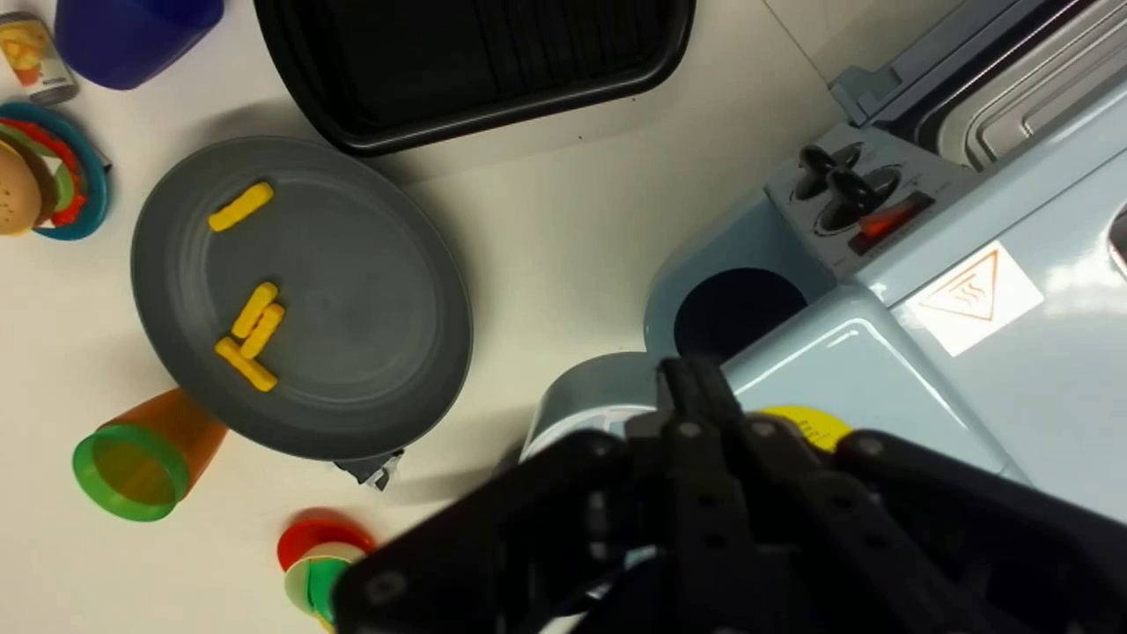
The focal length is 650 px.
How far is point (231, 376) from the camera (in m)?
0.514
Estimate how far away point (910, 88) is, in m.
0.354
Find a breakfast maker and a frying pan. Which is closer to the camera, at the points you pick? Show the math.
Breakfast maker: pixel (889, 361), depth: about 24.0 cm
Frying pan: pixel (330, 291), depth: about 48.3 cm
Compare the depths: 24.0 < 48.3
Answer: breakfast maker
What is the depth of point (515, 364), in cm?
49.7
